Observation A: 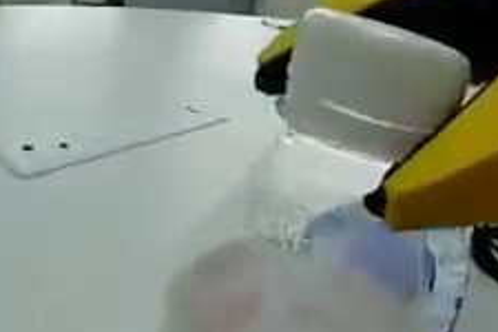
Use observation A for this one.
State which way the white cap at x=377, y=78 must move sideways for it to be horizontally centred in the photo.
Left
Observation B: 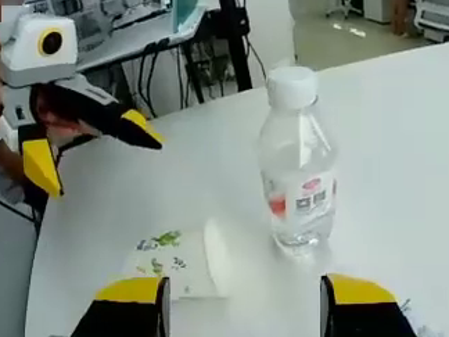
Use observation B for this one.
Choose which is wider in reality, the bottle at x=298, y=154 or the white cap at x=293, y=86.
The bottle
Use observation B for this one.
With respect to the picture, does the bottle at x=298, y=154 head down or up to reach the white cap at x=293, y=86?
Up
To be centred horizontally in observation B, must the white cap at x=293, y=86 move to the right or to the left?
Left
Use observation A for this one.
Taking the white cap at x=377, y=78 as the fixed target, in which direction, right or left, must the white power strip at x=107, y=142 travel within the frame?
Right
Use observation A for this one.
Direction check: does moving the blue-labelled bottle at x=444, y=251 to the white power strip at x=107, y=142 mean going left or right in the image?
Left
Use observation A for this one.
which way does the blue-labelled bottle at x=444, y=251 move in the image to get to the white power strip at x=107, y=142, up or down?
Up
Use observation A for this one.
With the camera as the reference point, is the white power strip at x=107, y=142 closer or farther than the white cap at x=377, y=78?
Farther
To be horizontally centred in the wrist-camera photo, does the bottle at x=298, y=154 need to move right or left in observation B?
Left
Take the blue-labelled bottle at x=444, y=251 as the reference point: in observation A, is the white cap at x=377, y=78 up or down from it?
Up
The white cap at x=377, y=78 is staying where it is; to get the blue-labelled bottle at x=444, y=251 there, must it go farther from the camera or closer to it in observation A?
Closer
